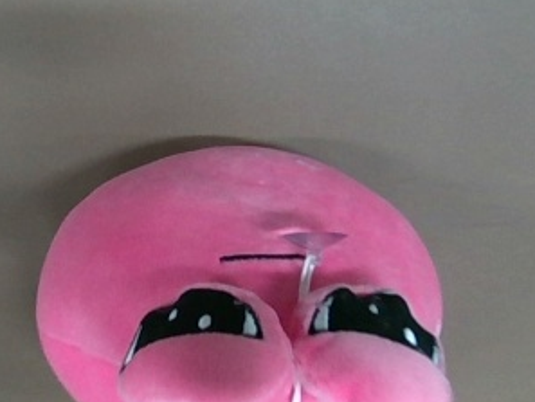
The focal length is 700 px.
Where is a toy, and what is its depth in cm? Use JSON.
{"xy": [238, 305], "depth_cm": 23.2}
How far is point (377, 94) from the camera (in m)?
0.36
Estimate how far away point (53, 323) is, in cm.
29.8
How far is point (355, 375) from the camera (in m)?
0.21
